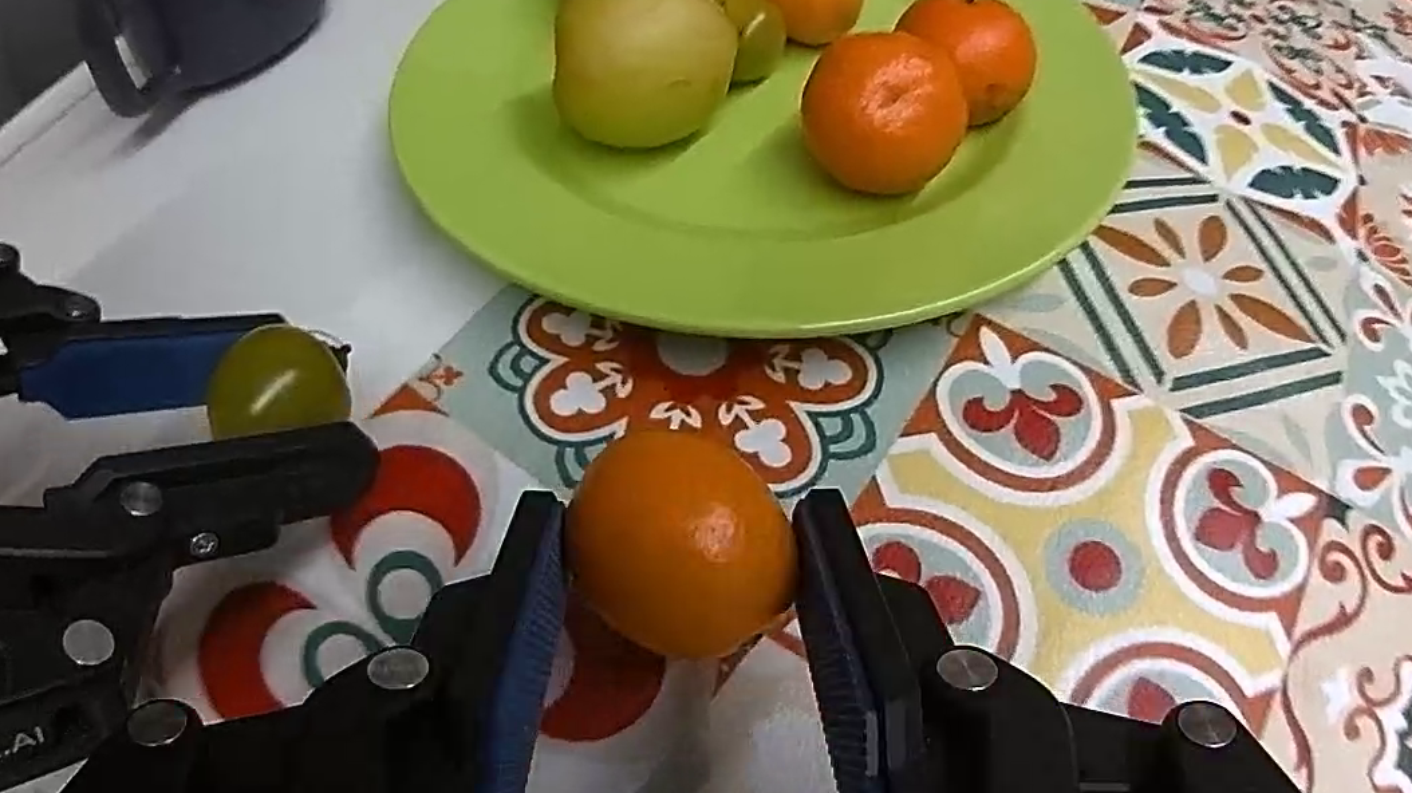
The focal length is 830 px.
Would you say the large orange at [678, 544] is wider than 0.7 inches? Yes.
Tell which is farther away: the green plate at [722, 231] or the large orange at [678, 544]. green plate
